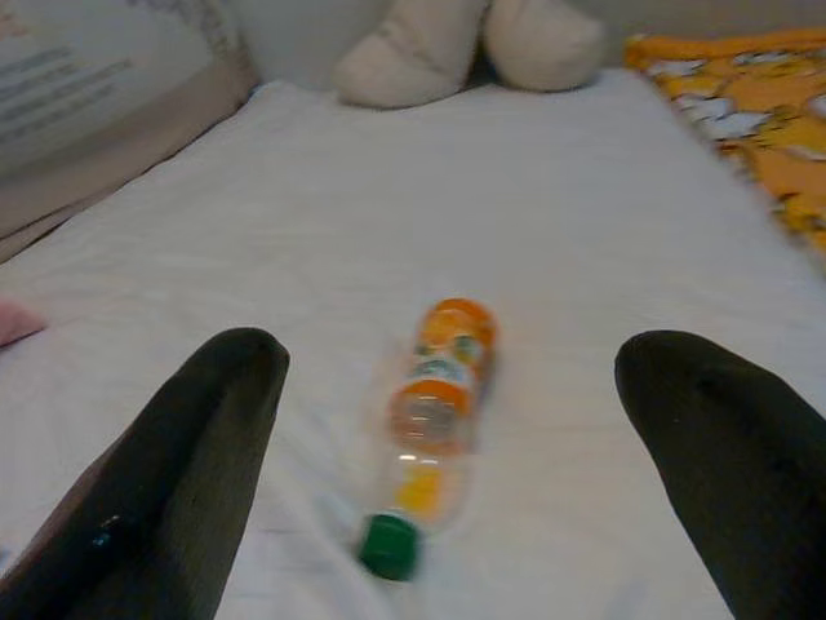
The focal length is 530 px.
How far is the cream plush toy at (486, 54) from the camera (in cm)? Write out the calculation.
Physical size ≈ 44.7 cm
Endpoints: (347, 54), (602, 54)
Apparent size = 602 - 347 = 255 px
Distance from the camera = focal length * physical size / apparent size = 530 * 44.7 / 255 = 92.9 cm
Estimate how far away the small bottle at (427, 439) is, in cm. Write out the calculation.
Physical size ≈ 5.3 cm
Endpoints: (385, 430), (469, 448)
Apparent size = sqrt((469 - 385)^2 + (448 - 430)^2) = 86 px
Distance from the camera = focal length * physical size / apparent size = 530 * 5.3 / 86 = 32.7 cm
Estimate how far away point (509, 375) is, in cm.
37.2
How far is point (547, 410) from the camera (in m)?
0.343
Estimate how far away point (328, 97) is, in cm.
103.4
